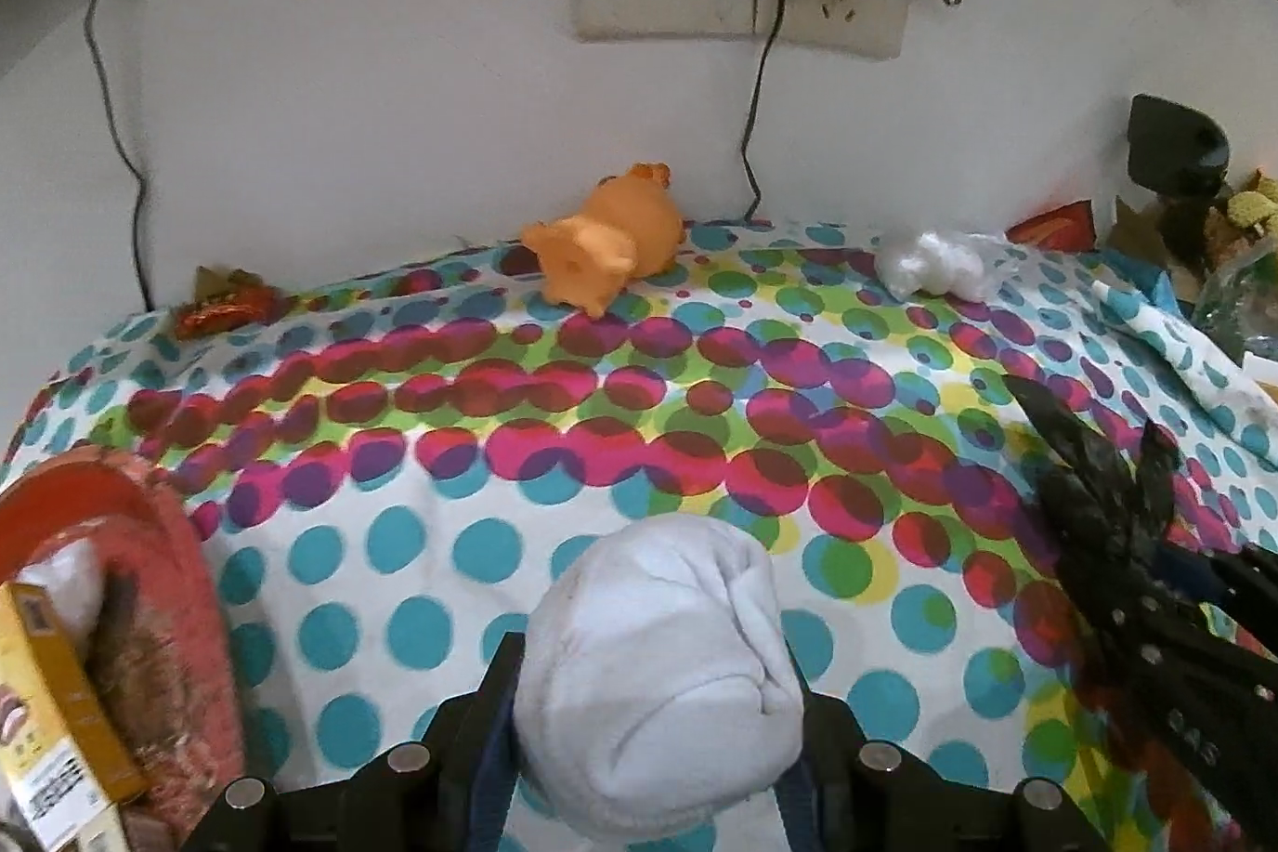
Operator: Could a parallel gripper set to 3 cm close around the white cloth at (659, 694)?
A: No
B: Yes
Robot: A: No
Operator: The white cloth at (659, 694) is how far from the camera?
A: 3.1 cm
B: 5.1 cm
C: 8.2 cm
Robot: C: 8.2 cm
